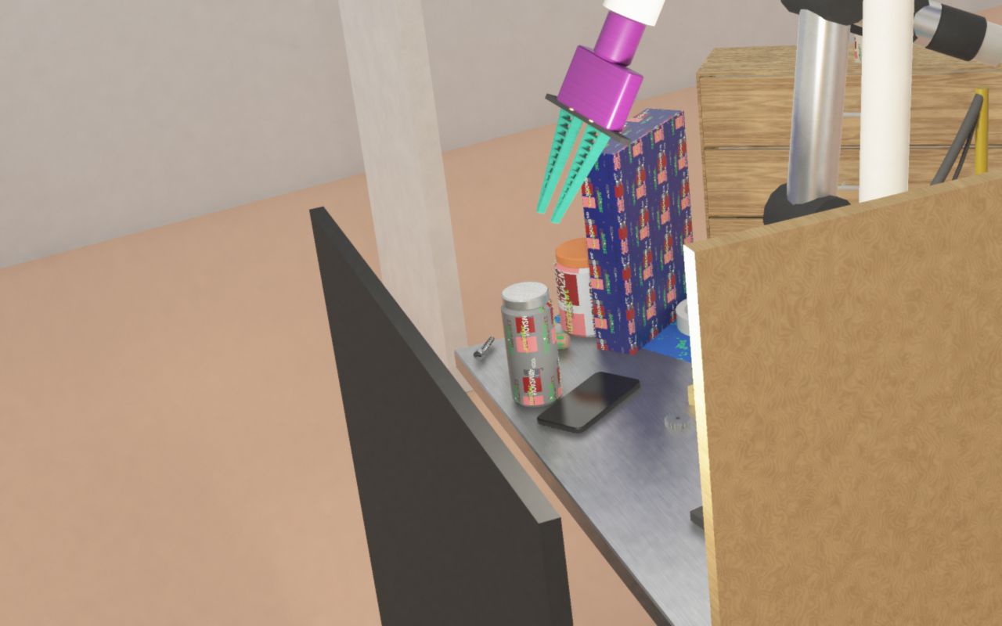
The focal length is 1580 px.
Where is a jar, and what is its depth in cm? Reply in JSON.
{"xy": [531, 344], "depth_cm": 200.7}
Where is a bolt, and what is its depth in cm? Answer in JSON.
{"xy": [481, 351], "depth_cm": 219.1}
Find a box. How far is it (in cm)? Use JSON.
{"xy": [638, 230], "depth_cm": 211.7}
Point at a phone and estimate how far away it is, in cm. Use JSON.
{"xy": [589, 402], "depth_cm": 202.6}
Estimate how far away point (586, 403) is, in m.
2.02
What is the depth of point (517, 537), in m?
1.40
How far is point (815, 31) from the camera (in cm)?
197.1
